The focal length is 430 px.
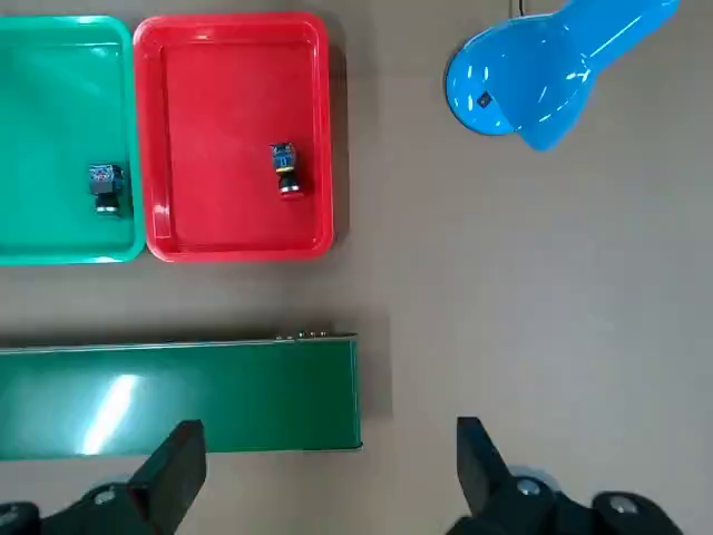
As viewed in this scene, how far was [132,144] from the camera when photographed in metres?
0.59

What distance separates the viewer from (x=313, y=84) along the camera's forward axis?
1.995 feet

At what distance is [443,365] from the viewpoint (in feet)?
2.13

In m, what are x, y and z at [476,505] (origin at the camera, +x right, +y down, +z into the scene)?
(0.031, 0.062, 0.112)

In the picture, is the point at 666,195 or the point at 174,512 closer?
the point at 174,512

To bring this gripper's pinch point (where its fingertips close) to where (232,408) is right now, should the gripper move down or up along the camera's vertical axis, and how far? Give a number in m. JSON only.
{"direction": "down", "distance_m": 0.134}

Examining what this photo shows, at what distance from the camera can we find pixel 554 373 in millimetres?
649

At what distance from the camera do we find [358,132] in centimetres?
61.9

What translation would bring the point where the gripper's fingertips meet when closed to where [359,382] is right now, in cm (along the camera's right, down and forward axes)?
(1.1, 11.6, 49.4)

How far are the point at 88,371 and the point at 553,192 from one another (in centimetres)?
69.7

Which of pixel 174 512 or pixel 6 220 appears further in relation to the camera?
pixel 6 220

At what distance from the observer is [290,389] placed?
581mm

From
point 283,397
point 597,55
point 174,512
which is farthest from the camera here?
point 283,397

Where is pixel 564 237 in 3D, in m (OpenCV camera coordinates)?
(0.303, -0.046, 0.632)

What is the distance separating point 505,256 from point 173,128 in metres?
0.52

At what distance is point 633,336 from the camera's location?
25.37 inches

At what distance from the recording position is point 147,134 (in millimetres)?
591

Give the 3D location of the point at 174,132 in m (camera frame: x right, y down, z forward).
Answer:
(-0.263, -0.197, 0.616)

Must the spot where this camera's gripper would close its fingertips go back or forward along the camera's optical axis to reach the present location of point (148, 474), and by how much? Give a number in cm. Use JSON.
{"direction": "back", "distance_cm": 4.9}

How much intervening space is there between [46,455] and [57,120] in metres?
0.47

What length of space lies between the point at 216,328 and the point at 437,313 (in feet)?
1.08

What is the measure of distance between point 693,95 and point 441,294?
1.503ft

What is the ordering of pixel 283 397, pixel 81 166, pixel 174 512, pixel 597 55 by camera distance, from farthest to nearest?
pixel 81 166, pixel 283 397, pixel 597 55, pixel 174 512

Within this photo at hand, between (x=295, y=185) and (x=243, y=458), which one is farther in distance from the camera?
(x=243, y=458)

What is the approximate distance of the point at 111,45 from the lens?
0.60 meters

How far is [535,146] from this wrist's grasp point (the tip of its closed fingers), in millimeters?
272

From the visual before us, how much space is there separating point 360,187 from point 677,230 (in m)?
0.47
